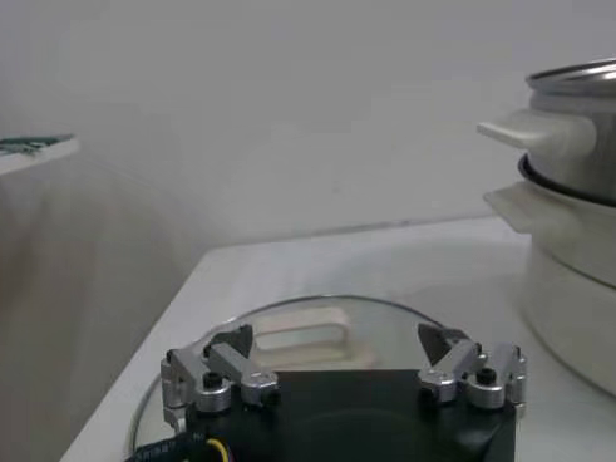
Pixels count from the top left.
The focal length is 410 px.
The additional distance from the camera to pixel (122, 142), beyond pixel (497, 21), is 0.09 metres.
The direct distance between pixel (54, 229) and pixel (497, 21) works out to 0.75 metres.
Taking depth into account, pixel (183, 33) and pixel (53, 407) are 0.79 metres apart.
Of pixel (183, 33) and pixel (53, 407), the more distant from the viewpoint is pixel (53, 407).
